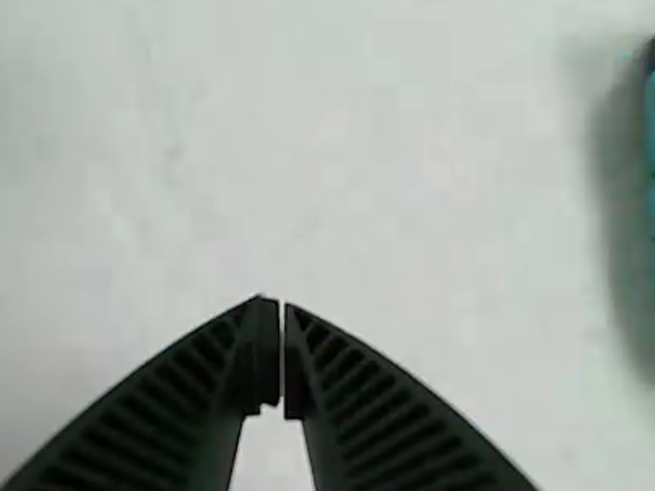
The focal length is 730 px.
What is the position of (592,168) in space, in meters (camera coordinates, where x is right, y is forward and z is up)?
(0.080, 0.222, 0.023)

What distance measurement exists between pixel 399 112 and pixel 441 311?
0.212ft

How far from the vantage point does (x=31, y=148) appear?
23.4 centimetres

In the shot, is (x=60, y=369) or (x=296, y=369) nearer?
(x=296, y=369)

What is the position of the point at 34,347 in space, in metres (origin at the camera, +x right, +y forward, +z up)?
(-0.099, 0.251, -0.034)

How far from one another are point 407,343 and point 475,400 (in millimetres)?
29

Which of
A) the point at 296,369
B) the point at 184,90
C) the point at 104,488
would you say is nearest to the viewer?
the point at 104,488

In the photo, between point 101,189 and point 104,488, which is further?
point 101,189

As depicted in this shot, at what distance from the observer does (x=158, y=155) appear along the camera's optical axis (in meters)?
0.23

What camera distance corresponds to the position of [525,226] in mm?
227

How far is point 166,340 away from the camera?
246 mm

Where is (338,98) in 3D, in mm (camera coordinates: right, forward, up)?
(3, 222, 45)

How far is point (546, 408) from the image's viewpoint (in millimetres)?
242

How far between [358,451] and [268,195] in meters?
0.14

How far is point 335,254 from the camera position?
0.767ft

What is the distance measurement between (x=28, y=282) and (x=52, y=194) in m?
0.03

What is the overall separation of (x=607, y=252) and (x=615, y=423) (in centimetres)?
5.7

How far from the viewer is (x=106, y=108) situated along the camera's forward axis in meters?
0.23

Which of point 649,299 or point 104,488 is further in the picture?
point 649,299

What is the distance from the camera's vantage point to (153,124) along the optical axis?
0.751 feet

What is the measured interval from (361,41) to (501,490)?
0.520 feet

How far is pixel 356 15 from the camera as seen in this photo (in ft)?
0.71

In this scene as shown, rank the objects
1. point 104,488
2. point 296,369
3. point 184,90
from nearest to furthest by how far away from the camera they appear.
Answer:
1. point 104,488
2. point 296,369
3. point 184,90
